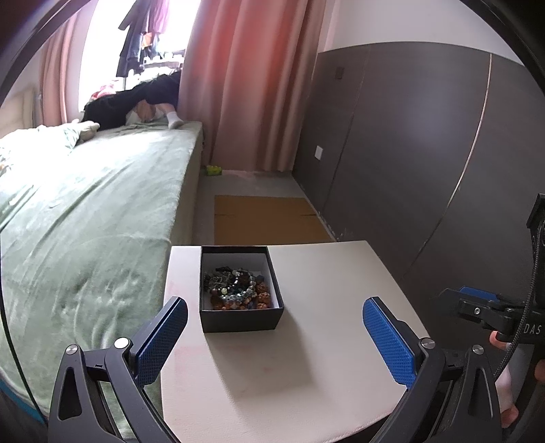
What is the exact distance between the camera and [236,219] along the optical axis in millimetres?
1218

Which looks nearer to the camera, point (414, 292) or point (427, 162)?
point (427, 162)

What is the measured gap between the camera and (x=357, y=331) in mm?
296

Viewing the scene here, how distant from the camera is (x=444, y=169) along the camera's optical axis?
521 mm

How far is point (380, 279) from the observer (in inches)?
15.34

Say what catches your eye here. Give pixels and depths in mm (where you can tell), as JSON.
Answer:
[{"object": "dark panelled wall", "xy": [391, 137], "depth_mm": 741}, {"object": "bed", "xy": [85, 211]}, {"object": "small black box", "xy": [240, 318], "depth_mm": 243}, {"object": "pale desk", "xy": [323, 279], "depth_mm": 372}]

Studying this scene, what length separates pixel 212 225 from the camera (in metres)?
1.132

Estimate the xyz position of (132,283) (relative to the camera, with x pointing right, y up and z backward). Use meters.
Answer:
(-0.232, -0.076, -0.282)

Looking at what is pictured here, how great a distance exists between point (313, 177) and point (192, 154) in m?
0.912

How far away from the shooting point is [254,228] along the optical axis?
1.176 meters

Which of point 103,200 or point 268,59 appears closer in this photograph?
point 103,200

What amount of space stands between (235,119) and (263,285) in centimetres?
147.0

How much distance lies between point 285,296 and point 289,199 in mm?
1240

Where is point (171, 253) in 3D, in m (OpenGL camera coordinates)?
(-0.188, -0.029, -0.351)

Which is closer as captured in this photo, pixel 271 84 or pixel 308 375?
pixel 308 375

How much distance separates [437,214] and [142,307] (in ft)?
2.791

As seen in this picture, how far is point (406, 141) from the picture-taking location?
66.8cm

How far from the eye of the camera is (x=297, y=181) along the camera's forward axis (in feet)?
5.670
